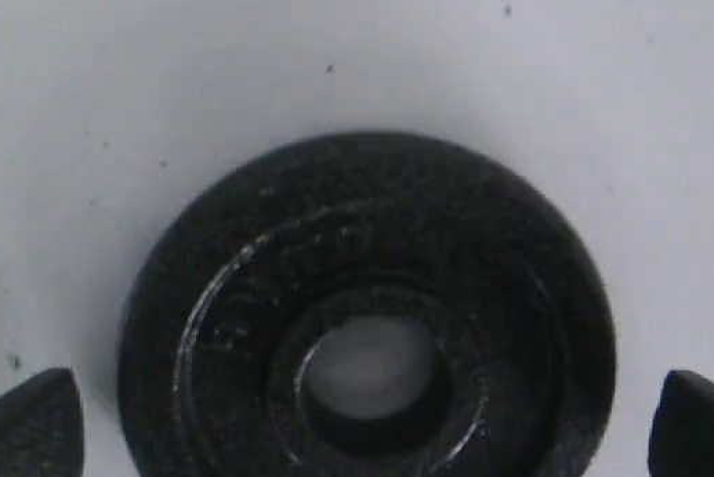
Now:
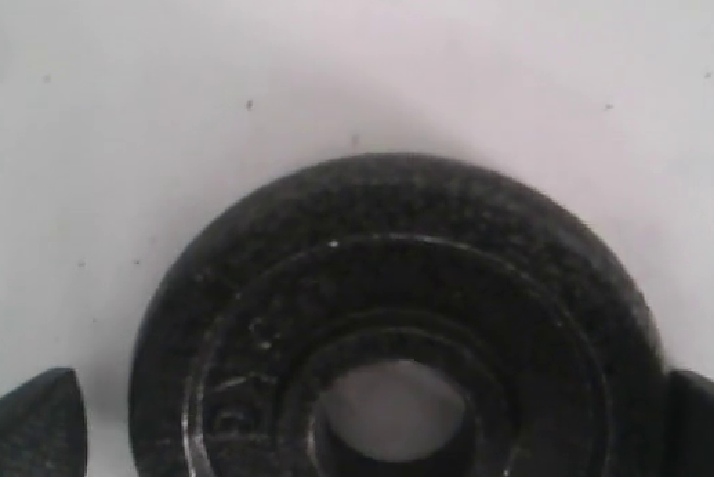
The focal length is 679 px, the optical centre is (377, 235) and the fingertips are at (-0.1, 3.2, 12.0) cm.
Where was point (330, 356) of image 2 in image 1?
[321, 312]
